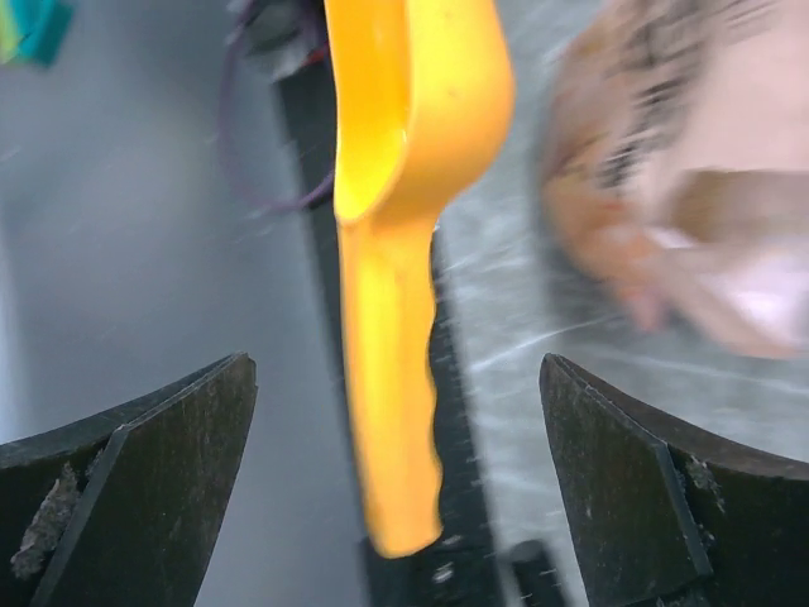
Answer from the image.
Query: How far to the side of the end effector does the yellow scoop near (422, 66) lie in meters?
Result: Right 0.007 m.
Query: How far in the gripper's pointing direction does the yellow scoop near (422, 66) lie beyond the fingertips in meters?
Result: 0.029 m.
